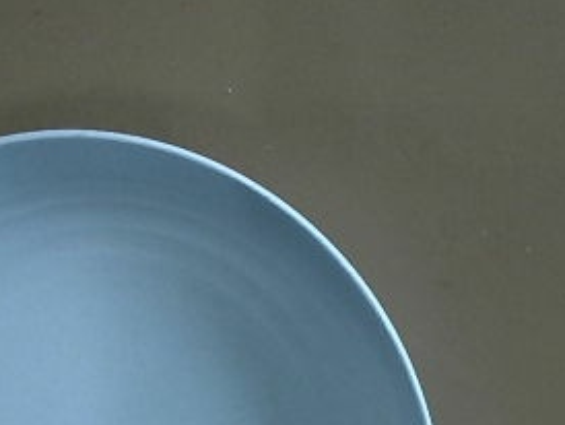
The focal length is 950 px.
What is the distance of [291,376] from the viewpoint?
310 millimetres

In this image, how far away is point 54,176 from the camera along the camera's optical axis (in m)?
0.31

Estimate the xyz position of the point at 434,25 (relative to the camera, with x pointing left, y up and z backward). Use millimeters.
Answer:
(-49, 60, -302)

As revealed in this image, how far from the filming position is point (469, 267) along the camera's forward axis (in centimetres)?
30.3

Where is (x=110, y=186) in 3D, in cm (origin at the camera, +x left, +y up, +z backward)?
(5.4, 0.8, -31.2)

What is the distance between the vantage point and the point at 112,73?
327 millimetres

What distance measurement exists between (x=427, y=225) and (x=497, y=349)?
4.6 cm

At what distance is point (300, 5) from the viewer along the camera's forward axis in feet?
1.02

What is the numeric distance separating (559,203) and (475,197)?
2.7 centimetres

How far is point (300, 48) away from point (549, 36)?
0.265ft

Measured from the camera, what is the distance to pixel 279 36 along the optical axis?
314 mm

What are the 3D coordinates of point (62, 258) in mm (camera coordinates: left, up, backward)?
(70, -15, -323)

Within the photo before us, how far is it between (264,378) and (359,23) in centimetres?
11.9

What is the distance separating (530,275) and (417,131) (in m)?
0.06

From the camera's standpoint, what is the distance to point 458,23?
0.985 ft

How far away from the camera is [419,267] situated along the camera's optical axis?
0.31 metres

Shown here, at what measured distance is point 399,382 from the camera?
11.45 inches

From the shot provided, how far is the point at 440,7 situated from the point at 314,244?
0.09m
